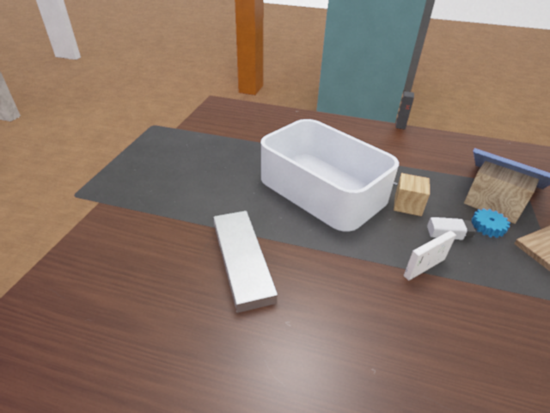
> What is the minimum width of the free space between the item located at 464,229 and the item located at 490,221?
0.4 in
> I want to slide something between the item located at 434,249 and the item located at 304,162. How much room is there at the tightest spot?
3.3 in
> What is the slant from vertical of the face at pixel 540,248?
90°
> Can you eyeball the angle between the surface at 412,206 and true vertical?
0°
